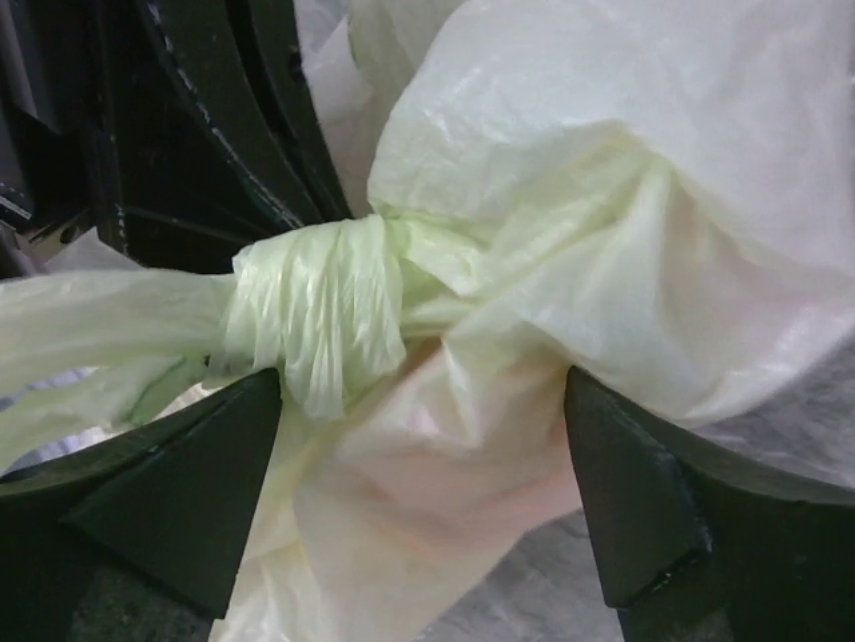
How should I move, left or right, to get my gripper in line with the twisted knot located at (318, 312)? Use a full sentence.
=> Compared with the jaws, the twisted knot located at (318, 312) is off to the left.
